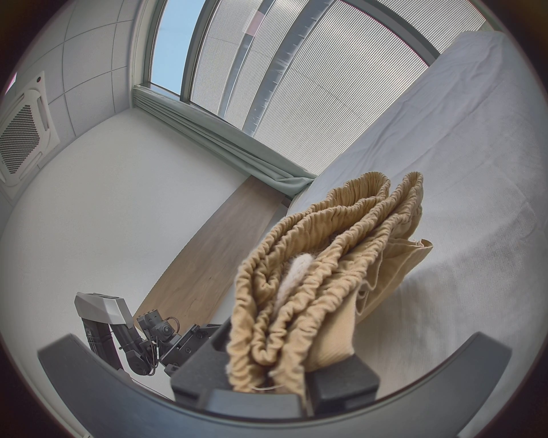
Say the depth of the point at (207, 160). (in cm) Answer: ~132.9 cm
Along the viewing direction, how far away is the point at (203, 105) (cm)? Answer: ~117.1 cm
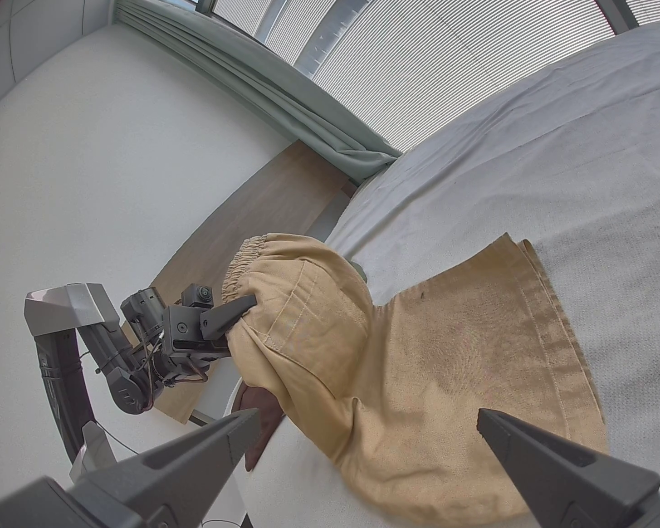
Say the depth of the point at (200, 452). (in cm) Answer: ~5.1 cm
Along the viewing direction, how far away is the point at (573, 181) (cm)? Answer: ~18.8 cm
